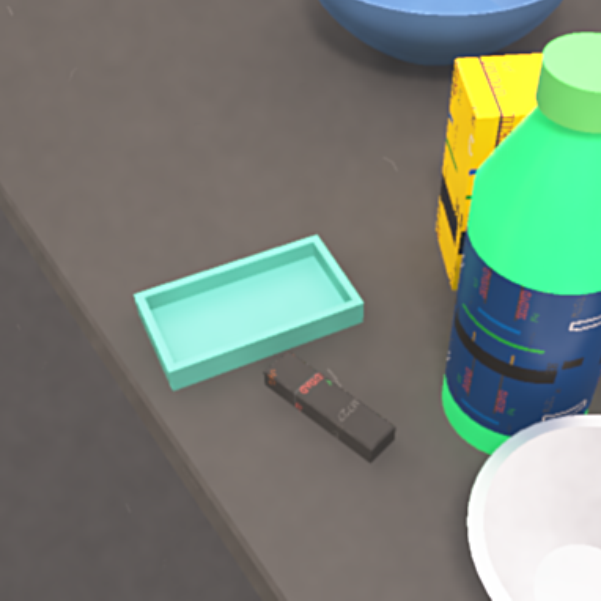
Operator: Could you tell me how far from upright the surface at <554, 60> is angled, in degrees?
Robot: 89
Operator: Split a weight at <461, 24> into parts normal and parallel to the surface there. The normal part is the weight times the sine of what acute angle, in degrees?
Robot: 11
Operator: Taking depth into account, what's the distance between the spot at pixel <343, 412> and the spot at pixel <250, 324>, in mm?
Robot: 66
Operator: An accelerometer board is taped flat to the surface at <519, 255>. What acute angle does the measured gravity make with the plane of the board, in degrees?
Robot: 0
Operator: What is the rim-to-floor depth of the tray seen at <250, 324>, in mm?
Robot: 9
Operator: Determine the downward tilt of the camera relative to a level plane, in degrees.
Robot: 47
